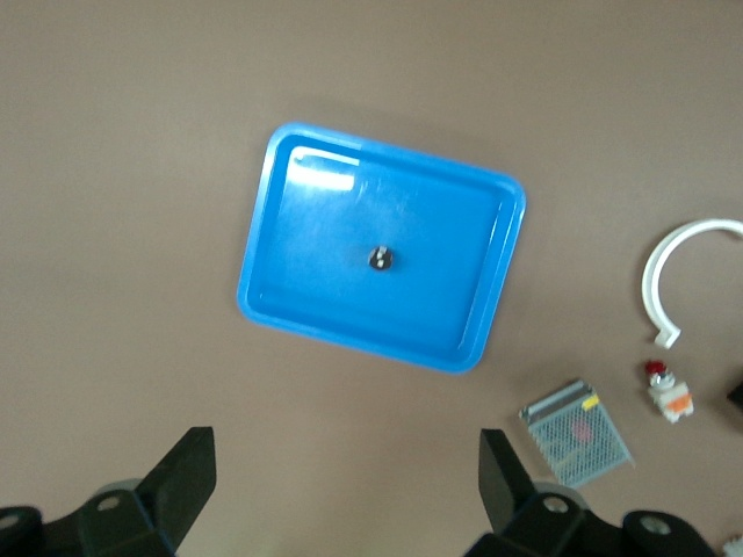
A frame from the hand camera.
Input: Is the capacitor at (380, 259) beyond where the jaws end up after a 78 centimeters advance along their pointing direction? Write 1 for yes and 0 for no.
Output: 0
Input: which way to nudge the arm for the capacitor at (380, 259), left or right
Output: The answer is right.
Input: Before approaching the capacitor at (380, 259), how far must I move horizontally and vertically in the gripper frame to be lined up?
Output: Go 1.6 centimeters right and 5.7 centimeters up.
